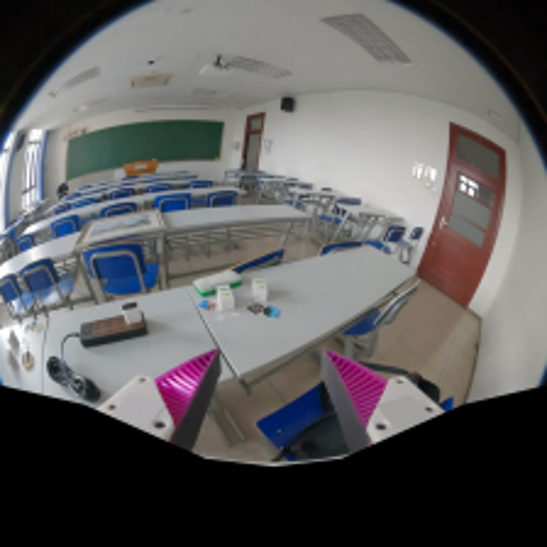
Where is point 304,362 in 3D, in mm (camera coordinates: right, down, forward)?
(219, 650, 1444)

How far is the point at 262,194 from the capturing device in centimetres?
504.0

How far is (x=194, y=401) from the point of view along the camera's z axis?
0.087 meters

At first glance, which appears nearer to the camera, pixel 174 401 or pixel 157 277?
pixel 174 401

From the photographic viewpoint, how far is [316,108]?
3694 mm

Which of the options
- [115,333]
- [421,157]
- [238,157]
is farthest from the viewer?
[238,157]

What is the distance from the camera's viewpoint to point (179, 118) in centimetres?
491.1

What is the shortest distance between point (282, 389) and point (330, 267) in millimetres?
835

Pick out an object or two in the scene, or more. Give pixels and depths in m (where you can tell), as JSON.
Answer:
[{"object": "green chalkboard", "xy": [142, 150], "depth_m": 4.756}, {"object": "dark cable", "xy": [74, 379]}, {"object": "red-brown door", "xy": [460, 216]}, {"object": "light desk", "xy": [294, 330], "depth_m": 0.607}, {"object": "blue chair", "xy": [289, 421], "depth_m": 0.685}, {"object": "dark flat box", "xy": [111, 326], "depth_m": 0.444}]

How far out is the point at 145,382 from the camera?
86mm

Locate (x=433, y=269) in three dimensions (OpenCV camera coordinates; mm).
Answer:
(2804, -50, 2974)

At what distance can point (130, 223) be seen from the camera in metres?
1.144

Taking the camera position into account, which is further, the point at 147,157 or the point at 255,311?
the point at 147,157

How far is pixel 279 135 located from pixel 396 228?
4.318 m

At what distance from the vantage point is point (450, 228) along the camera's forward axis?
2.562 m

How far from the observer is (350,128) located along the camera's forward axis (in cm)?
329.4

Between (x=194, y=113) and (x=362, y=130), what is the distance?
532.2cm

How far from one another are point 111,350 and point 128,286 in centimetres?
87.2
